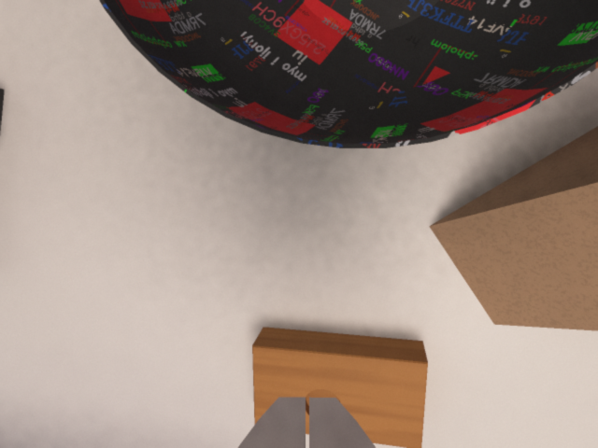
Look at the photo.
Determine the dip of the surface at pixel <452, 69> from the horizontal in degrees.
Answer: 47 degrees.
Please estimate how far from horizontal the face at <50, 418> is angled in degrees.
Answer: 0 degrees.
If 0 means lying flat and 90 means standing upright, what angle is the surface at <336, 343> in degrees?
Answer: 90 degrees.
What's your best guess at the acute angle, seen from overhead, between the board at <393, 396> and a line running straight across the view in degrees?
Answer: 0 degrees.
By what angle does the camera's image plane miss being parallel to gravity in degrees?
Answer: 74 degrees.
